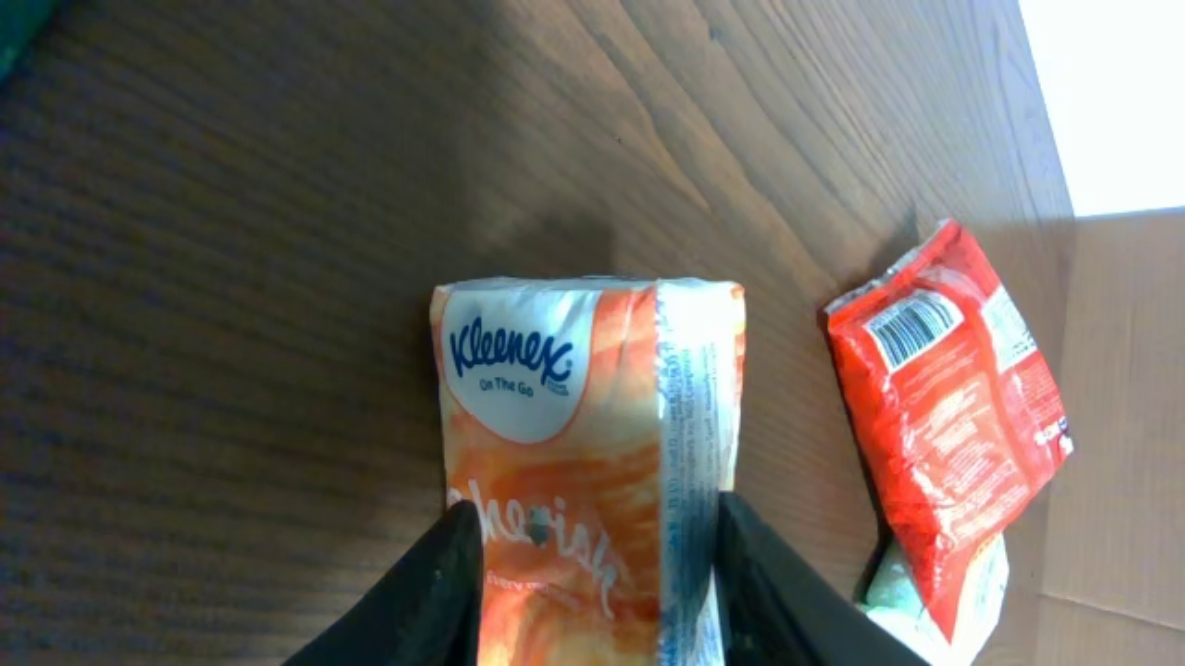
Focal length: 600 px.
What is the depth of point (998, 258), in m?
0.427
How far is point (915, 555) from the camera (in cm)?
26.1
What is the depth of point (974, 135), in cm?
38.0
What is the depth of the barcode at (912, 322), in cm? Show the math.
Real size ≈ 2.1 cm
Edge pixels: (898, 301), (929, 347)
Size in pixels = √((929 − 898)² + (347 − 301)²) = 55 px
Distance from the camera = focal length × real size / size in pixels = 600 × 2.1 / 55 = 22.9 cm
